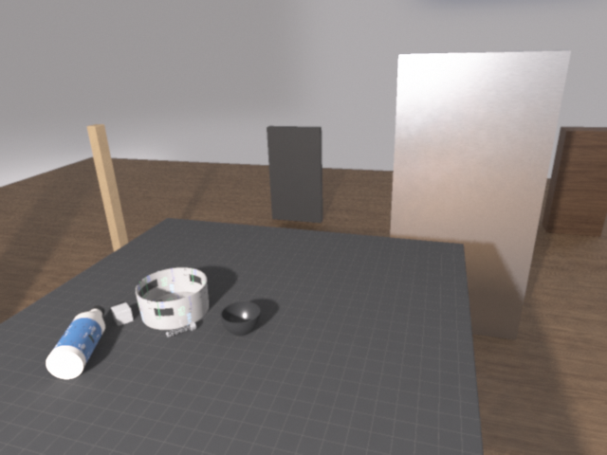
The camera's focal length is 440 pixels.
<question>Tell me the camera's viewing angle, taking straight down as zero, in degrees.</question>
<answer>~67 degrees</answer>
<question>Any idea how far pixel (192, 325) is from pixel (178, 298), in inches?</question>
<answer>~6 inches</answer>
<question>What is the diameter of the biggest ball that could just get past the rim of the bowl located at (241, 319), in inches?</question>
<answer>~3 inches</answer>
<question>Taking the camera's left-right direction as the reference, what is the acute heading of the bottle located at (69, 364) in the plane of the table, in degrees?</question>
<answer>~85 degrees</answer>
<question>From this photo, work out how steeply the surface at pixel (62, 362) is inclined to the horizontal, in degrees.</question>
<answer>~90 degrees</answer>
